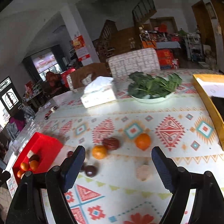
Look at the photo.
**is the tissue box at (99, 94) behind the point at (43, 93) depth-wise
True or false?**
False.

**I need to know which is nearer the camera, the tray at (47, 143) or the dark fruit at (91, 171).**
The dark fruit.

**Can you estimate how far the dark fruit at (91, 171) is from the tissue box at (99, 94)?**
28.9 centimetres.

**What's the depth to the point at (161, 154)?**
8.3 centimetres.

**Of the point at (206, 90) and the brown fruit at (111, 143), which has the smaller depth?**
The brown fruit at (111, 143).

